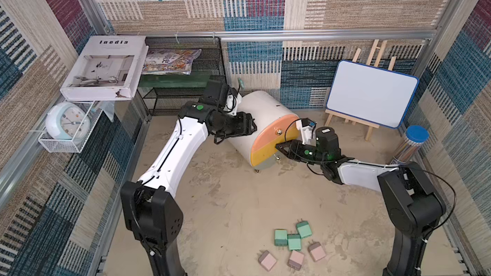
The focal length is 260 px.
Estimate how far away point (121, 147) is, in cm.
107.4
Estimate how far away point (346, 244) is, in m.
0.854
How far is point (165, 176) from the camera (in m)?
0.498
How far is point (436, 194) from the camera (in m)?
0.534
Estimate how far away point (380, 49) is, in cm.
97.2
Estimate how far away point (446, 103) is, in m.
0.951
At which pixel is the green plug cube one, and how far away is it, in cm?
(303, 228), 87.2 cm
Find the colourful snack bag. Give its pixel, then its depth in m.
(156, 61), 0.857 m
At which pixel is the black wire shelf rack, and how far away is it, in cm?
(161, 94), 116.9 cm
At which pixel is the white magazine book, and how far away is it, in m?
(109, 68), 0.764 m
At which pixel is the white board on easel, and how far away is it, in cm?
(377, 96), 99.4 cm
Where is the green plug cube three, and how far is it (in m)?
(294, 240), 0.846 m
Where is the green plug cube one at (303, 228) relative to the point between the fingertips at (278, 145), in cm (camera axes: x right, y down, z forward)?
7.9, 27.0, -6.5
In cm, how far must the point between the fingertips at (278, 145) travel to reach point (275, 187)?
16.6
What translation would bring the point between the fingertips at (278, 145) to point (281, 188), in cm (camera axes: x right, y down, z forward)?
1.5, 16.3, 5.2
